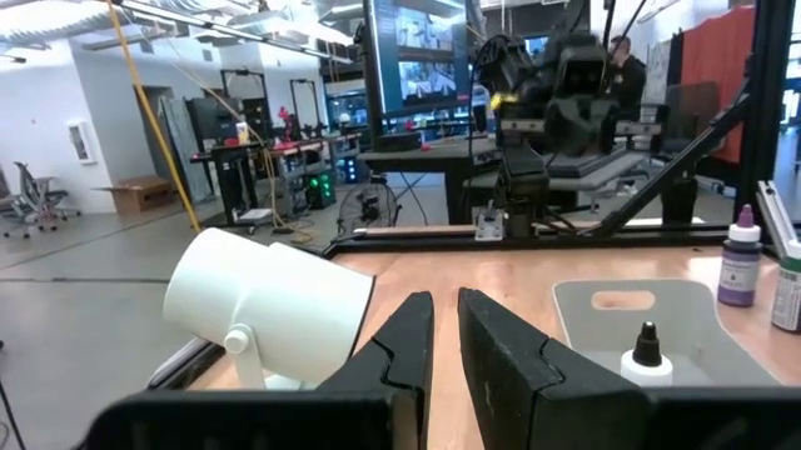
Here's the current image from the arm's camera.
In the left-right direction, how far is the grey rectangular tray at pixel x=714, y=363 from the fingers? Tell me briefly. 263 mm to the right, approximately.
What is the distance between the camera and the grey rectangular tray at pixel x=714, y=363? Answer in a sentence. I'd estimate 354 mm.
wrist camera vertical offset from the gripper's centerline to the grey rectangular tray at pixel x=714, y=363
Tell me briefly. Around 177 mm down, I think.
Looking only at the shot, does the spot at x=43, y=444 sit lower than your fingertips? Yes.
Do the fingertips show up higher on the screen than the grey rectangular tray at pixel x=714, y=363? Yes.
